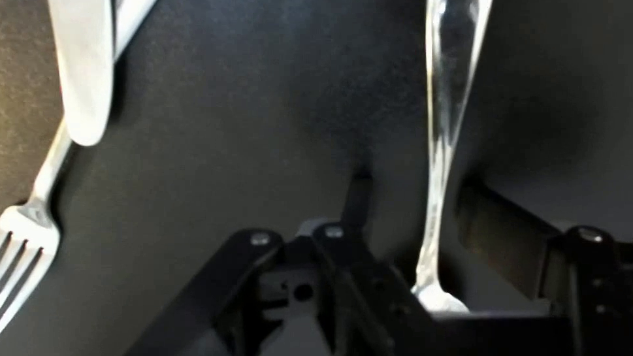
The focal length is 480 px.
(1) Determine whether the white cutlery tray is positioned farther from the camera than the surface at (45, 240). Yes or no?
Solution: not found
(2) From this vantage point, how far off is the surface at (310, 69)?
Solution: 148 mm
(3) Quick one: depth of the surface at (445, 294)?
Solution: 186 mm
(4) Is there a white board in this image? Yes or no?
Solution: no
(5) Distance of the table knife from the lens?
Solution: 153 mm
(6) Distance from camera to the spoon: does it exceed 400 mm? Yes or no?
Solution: no
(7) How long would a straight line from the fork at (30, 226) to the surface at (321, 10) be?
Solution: 145 mm
